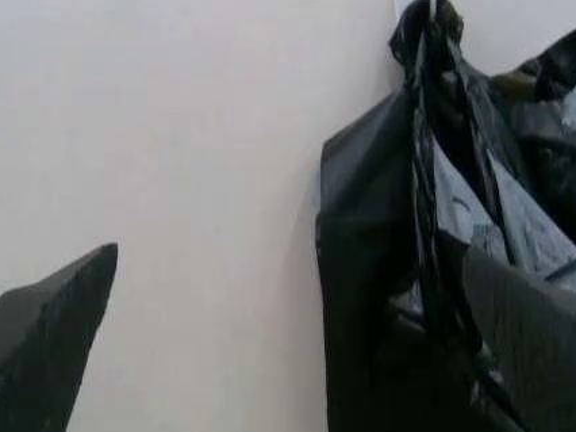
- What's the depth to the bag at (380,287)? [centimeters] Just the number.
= 49.1
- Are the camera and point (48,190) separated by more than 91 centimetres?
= nope
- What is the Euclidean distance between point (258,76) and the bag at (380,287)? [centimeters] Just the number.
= 22.3
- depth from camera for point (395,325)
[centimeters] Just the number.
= 49.7
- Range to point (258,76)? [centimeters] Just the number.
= 50.5
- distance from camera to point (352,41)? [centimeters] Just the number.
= 52.2
